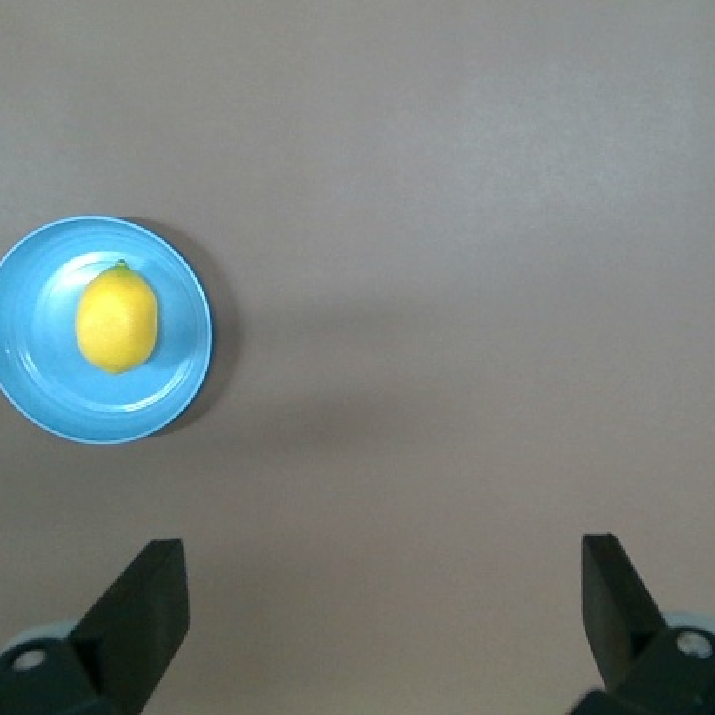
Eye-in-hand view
Is the breadth of the lemon at x=115, y=319 smaller than 0.05 meters? -> No
Please tell me the depth of the blue plate at x=84, y=402 as seen from the camera. -> 0.592 meters
